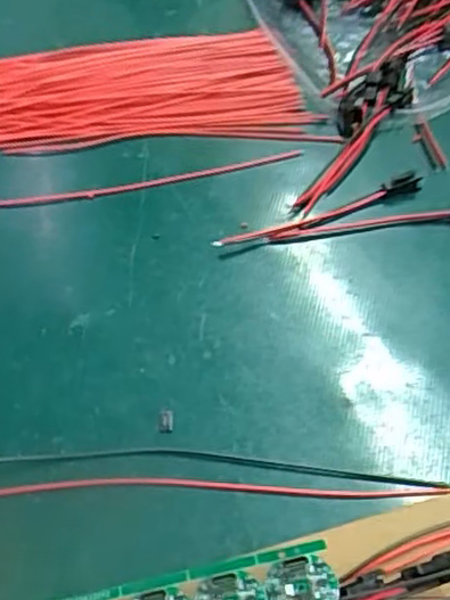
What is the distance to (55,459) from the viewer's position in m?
0.274

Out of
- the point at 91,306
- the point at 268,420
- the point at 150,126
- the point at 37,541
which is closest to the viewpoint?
the point at 37,541

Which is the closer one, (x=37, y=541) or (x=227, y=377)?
(x=37, y=541)

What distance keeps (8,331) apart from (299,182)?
155 millimetres

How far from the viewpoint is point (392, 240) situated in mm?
347

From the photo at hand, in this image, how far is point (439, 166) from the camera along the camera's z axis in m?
0.374

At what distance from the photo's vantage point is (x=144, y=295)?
325mm

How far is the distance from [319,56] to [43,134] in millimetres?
158

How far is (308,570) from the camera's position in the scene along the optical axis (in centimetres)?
22.2

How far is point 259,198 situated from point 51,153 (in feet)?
0.373

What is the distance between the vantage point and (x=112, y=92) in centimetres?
40.5

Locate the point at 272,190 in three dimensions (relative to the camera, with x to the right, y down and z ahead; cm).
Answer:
(2.2, -5.1, 36.7)

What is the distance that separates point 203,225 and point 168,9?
21.7 cm

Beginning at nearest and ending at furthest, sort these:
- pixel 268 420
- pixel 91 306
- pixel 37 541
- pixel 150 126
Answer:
pixel 37 541
pixel 268 420
pixel 91 306
pixel 150 126

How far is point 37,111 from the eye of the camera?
403 millimetres

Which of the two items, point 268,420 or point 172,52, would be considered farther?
point 172,52

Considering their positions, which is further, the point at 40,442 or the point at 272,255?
the point at 272,255

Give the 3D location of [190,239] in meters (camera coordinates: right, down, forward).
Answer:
(-0.016, -0.027, 0.346)

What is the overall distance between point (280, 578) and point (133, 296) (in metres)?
0.146

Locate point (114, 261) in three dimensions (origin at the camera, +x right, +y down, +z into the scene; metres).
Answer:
(-0.050, -0.017, 0.341)

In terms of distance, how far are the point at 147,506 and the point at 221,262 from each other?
0.121m

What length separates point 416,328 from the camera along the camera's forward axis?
310 mm

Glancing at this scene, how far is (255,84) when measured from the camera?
0.411 m
